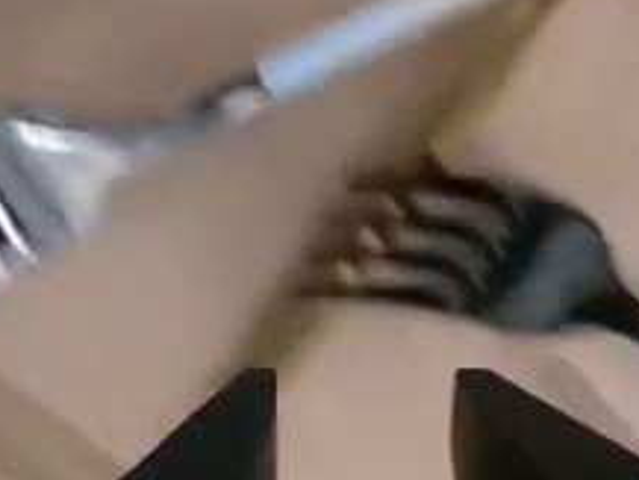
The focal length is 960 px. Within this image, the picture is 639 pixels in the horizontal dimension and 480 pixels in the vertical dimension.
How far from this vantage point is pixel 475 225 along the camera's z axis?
0.17 meters

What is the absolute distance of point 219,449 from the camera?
0.272ft

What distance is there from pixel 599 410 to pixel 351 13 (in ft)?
0.30

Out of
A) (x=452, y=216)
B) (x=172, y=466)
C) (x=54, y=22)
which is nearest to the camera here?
(x=172, y=466)

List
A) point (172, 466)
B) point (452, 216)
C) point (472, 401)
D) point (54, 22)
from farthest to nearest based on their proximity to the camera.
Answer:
1. point (452, 216)
2. point (54, 22)
3. point (472, 401)
4. point (172, 466)

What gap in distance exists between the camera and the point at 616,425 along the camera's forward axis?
0.19 m

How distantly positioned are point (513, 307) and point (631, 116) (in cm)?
3.9

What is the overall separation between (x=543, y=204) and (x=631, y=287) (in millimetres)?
25

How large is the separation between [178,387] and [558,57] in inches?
3.46

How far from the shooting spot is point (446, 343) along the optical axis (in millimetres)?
178

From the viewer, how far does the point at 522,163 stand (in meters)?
0.17

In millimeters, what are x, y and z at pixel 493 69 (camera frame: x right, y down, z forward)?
(28, -28, 159)

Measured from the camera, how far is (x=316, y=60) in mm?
155

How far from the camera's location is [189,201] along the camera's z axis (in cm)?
16.2

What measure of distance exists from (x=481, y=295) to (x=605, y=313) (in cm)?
2.4

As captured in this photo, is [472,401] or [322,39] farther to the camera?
[322,39]

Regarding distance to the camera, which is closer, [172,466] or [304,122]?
[172,466]

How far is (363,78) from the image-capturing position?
157mm

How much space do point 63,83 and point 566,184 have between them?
86 mm

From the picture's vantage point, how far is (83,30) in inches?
5.85

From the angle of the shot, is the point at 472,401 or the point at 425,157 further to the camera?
the point at 425,157

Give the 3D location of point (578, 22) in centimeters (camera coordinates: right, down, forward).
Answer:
(4.2, -3.5, 15.7)

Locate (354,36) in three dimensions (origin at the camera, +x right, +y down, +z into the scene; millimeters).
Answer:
(5, -32, 154)
